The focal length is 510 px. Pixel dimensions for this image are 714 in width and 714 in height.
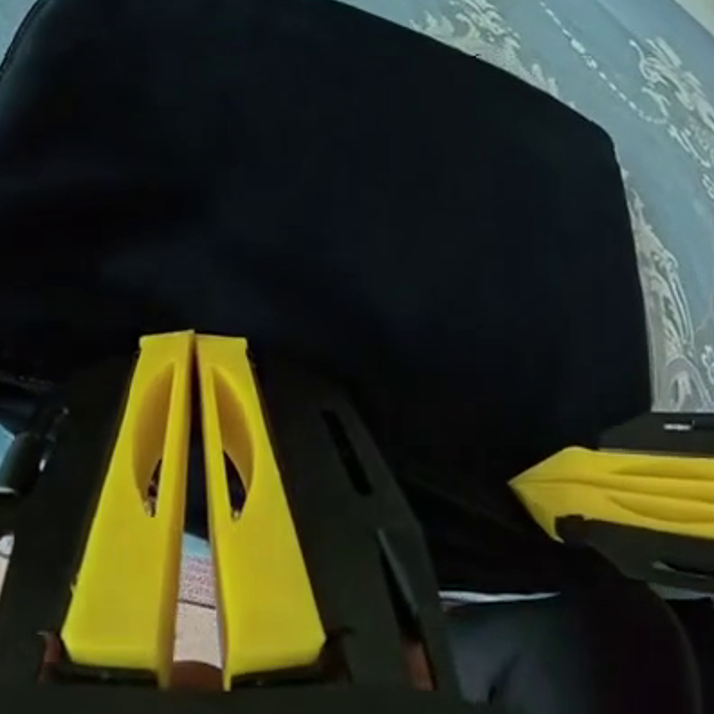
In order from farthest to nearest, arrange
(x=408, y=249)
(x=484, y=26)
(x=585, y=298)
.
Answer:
1. (x=484, y=26)
2. (x=585, y=298)
3. (x=408, y=249)

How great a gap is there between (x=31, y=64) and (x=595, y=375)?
0.40 m

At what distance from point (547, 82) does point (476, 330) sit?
0.43 metres

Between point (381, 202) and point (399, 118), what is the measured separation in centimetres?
7.2

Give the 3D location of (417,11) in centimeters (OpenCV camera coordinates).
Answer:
(9.1, -37.6, 50.0)

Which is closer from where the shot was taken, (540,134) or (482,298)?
(482,298)

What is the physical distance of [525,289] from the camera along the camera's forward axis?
33.1cm

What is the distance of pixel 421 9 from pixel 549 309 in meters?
0.39

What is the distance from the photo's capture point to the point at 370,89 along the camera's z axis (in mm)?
310

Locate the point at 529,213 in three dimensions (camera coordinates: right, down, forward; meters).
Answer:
(0.126, -0.099, 0.355)

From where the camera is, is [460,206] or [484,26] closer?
[460,206]

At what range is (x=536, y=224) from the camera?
1.168 ft

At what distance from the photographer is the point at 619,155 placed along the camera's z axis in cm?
55.7

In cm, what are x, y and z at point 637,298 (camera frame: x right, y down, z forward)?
(23.5, -4.7, 40.0)

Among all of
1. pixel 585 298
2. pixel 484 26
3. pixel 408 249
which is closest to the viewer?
pixel 408 249

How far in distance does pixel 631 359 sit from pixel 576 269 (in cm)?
8.2

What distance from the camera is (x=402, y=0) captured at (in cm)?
49.9

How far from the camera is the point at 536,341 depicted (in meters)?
0.32

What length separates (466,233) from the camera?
31.7cm

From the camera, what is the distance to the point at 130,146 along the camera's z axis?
0.21 meters

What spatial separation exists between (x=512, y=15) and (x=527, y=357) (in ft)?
1.75

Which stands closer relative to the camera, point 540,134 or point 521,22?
point 540,134

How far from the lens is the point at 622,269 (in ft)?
1.31
